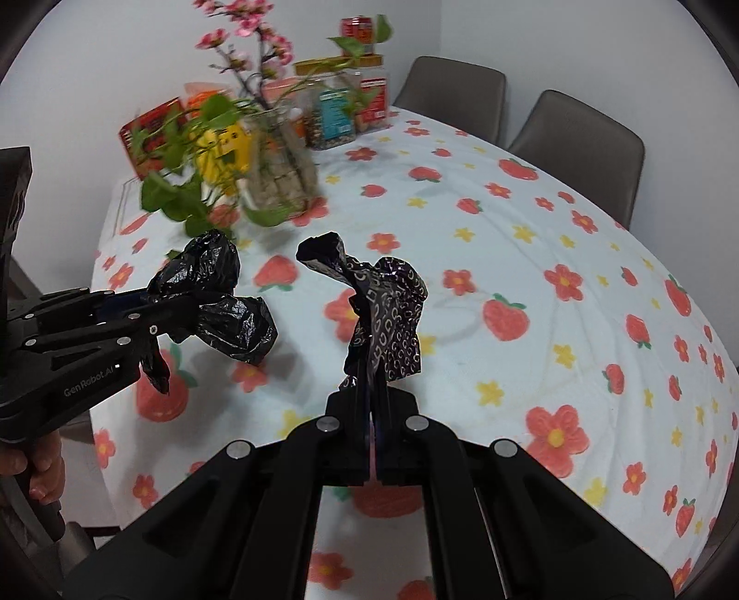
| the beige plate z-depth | Beige plate not found. |
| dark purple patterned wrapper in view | 1. |
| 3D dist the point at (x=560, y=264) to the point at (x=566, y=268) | 1.0 centimetres. |
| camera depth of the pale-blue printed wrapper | Not in view. |
